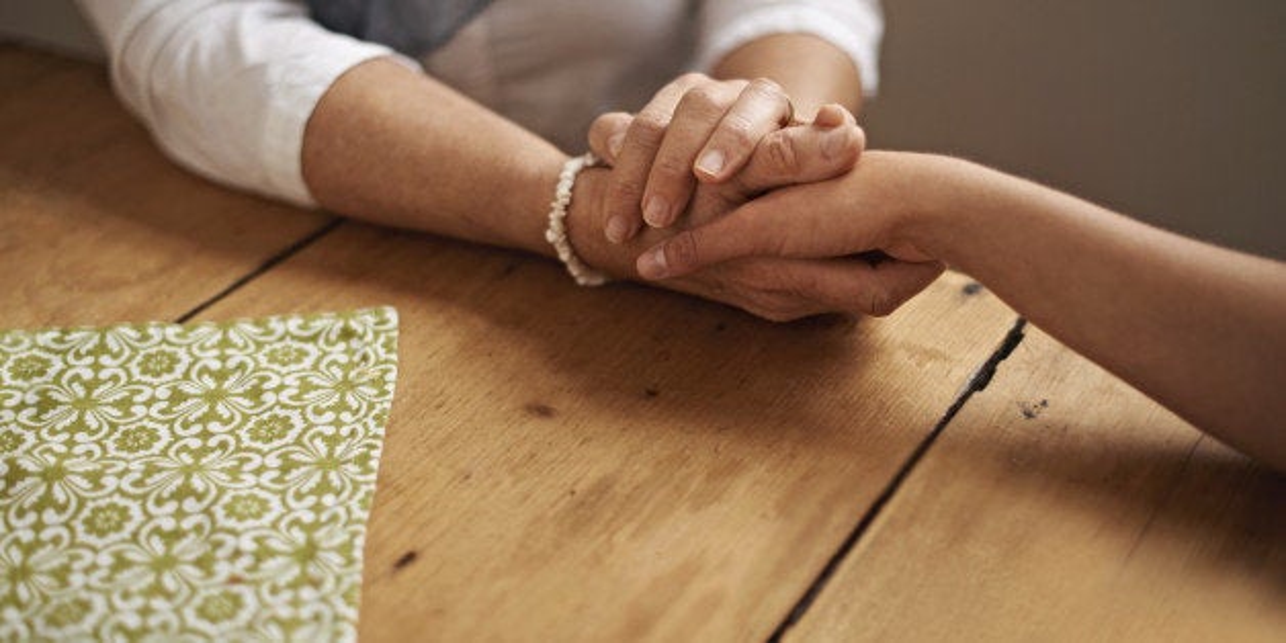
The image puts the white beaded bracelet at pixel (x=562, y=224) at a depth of 886mm.
